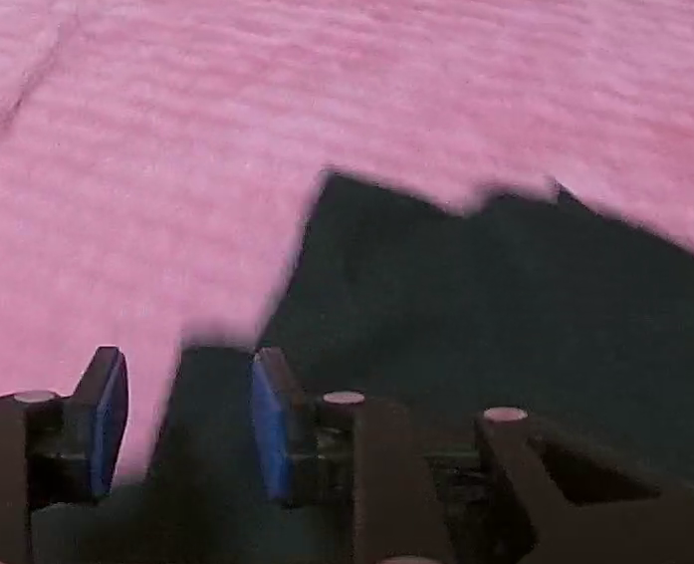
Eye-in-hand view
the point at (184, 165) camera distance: 33.8 centimetres
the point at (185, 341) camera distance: 27.8 centimetres
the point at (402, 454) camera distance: 9.2 centimetres
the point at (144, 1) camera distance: 43.0 centimetres
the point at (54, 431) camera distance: 9.9 centimetres
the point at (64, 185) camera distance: 32.9 centimetres
